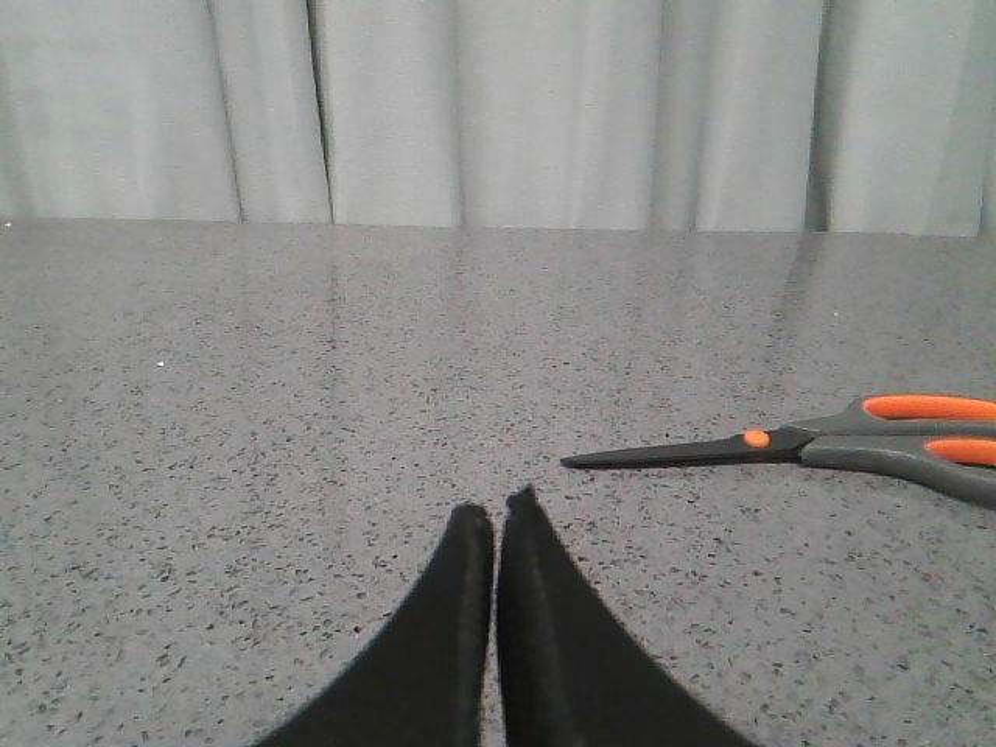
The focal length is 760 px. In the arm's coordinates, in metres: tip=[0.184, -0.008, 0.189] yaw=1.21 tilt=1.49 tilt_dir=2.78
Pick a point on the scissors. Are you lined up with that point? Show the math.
Scissors: pixel (928, 439)
Where the gripper would land if lowered straight down: below the image
Offset right in the image ≈ 0.180 m
Offset up in the image ≈ 0.176 m
Image right, in the arm's axes = (cos(yaw), sin(yaw)) = (cos(1.21), sin(1.21)) = (0.353, 0.936)
Image up, in the arm's axes = (-sin(yaw), cos(yaw)) = (-0.936, 0.353)
Move = offset right * image right + offset up * image up = 0.180 * (0.353, 0.936) + 0.176 * (-0.936, 0.353) = (-0.101, 0.231) m
Goal = tip + move = (0.184, -0.008) + (-0.101, 0.231) = (0.083, 0.223) m
Distance to move = sqrt((-0.101)^2 + 0.231^2) = 0.252 m
Lined up (within 0.02 m)? 0.252 >= 0.02, so no
